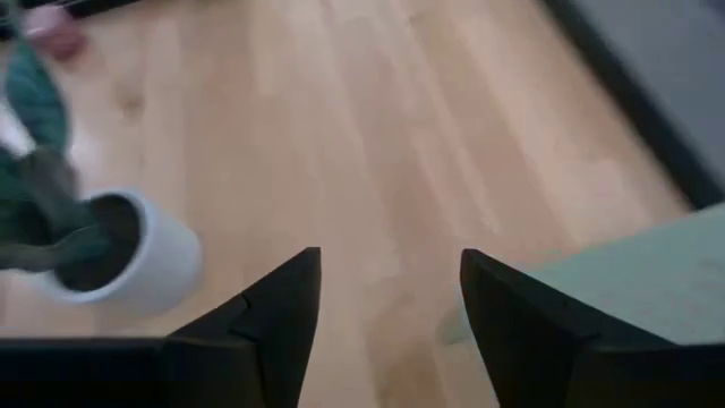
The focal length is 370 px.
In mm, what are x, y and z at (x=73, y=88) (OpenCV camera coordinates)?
(-369, -144, 468)

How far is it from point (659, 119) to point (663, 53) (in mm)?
90

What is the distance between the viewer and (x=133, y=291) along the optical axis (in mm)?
279

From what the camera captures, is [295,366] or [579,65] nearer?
[295,366]

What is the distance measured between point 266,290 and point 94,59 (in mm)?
569

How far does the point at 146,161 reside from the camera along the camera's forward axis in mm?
402

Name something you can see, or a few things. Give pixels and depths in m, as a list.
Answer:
- shelf (646, 278): 0.163 m

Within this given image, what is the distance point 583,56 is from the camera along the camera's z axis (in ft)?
1.23

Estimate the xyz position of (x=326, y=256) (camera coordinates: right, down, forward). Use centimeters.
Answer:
(-3.0, 4.9, 33.0)

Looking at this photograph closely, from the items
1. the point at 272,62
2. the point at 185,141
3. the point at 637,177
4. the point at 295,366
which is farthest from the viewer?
the point at 272,62

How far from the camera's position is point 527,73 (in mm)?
380

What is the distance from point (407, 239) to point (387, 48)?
0.23 m

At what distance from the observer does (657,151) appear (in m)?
0.32

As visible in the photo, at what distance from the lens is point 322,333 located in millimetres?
303

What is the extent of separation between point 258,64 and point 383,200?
23.7 cm

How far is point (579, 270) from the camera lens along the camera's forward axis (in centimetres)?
16.8

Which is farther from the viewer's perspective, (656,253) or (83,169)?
(83,169)

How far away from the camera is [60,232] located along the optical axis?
223mm
